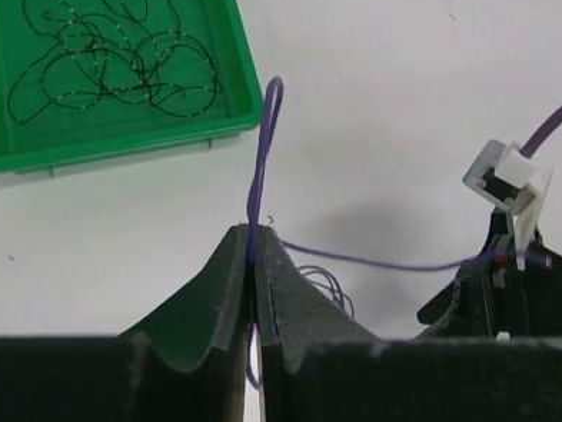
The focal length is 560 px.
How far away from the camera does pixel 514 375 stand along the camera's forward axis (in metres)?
0.03

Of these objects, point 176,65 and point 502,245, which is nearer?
point 502,245

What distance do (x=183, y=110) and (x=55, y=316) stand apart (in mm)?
224

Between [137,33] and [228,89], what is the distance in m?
0.11

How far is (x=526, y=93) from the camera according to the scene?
2.080 ft

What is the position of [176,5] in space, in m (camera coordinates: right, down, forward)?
(-0.110, -0.218, 0.576)

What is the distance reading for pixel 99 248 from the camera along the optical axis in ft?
1.65

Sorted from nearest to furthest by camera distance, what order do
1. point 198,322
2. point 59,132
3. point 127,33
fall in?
1. point 198,322
2. point 59,132
3. point 127,33

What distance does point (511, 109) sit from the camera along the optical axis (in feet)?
2.05

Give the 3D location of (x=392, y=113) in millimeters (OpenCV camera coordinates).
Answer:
(118, -104, 595)

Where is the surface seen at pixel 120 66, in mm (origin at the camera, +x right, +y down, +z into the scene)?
(-160, -145, 547)

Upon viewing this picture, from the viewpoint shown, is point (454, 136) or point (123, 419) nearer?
point (123, 419)

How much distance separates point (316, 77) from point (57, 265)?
317 mm

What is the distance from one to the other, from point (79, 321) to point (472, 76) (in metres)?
0.48

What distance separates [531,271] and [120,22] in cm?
44.5

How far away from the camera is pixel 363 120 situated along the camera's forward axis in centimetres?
58.7

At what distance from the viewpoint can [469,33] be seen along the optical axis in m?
0.64

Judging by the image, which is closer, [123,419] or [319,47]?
[123,419]

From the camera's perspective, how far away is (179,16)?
0.57 m

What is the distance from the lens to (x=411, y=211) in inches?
22.45

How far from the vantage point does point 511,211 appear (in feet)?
1.18

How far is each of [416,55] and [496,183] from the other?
1.027 ft

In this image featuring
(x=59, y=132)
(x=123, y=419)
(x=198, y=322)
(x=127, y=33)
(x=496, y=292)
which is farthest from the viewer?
(x=127, y=33)
